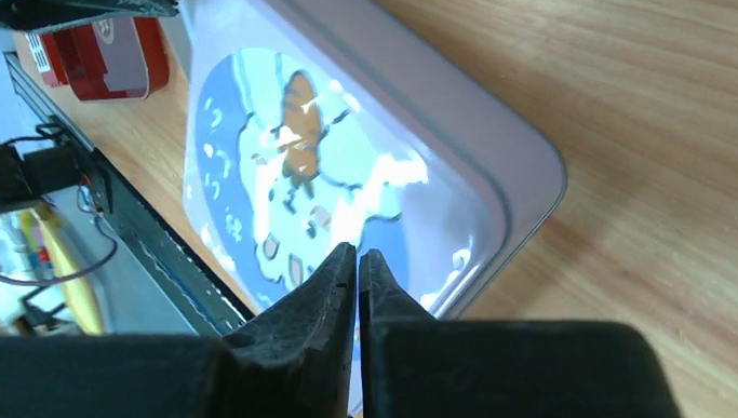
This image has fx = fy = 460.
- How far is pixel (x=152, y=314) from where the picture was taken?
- About 71.6 centimetres.
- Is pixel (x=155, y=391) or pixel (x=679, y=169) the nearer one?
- Pixel (x=155, y=391).
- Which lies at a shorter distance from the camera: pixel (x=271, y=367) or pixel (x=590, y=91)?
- Pixel (x=271, y=367).
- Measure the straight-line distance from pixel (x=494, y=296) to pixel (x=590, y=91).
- About 11.2 centimetres.
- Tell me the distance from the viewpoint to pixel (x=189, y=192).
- About 30.2 centimetres.
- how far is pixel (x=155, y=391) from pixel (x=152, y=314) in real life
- About 76.9 centimetres.
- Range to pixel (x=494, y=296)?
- About 23.4 centimetres.
